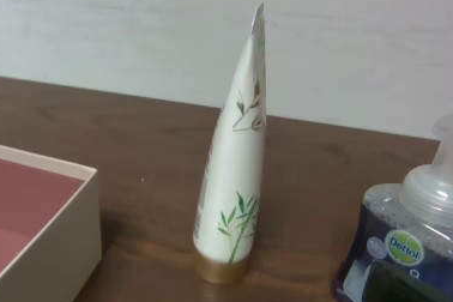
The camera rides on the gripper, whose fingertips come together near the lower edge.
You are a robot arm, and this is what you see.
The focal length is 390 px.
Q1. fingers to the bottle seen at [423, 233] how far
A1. 209 mm in a straight line.

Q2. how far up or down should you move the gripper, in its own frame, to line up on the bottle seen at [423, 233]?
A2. It's 74 mm down.

